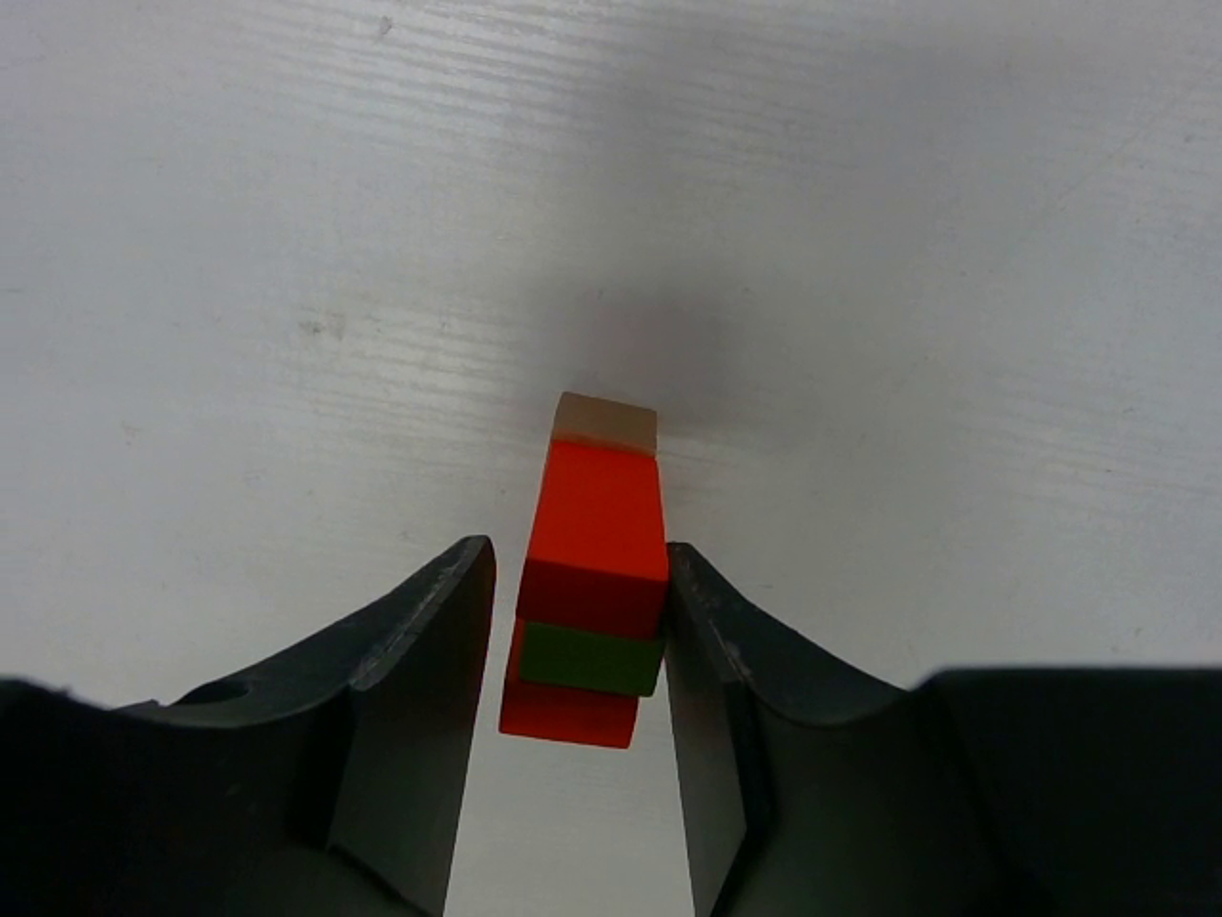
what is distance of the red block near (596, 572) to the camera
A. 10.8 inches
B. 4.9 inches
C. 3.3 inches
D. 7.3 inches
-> B
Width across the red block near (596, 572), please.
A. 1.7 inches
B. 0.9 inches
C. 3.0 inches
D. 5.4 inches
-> B
